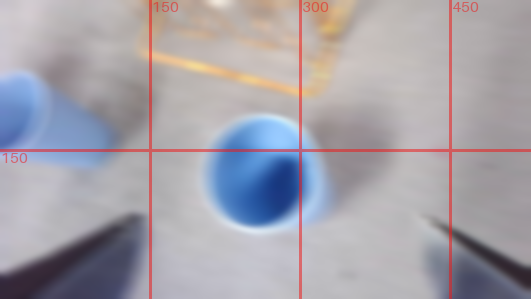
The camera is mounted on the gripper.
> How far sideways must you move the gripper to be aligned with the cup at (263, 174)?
0.9 inches to the left
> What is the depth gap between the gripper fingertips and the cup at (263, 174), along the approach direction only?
7.9 inches
